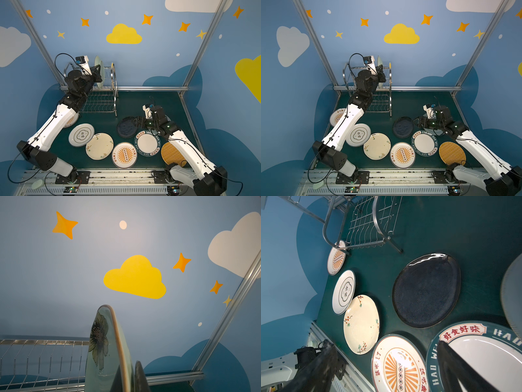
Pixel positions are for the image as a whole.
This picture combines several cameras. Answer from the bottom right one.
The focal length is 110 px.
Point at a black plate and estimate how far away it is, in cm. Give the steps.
Position in the image: (426, 290)
Edges: (393, 305), (460, 276)
Size in pixels = √((460 - 393)² + (305 - 276)²) = 73 px
Physical size ≈ 18.6 cm
Depth = focal length × physical size / size in pixels = 110 × 18.6 / 73 = 28.0 cm
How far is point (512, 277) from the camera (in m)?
0.190
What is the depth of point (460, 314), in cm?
24.6
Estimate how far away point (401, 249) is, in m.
0.373
